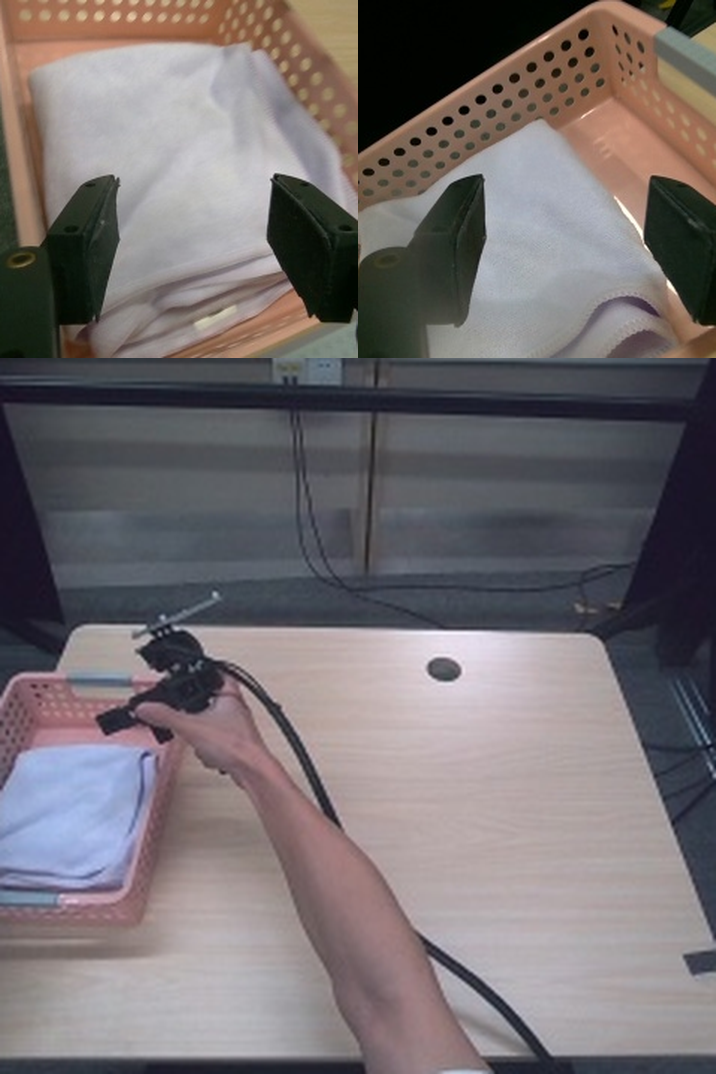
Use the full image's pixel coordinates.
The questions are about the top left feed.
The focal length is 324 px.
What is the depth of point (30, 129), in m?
0.222
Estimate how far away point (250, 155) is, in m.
0.211
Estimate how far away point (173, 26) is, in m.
0.315
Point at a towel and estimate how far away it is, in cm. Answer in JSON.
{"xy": [182, 179], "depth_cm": 18.8}
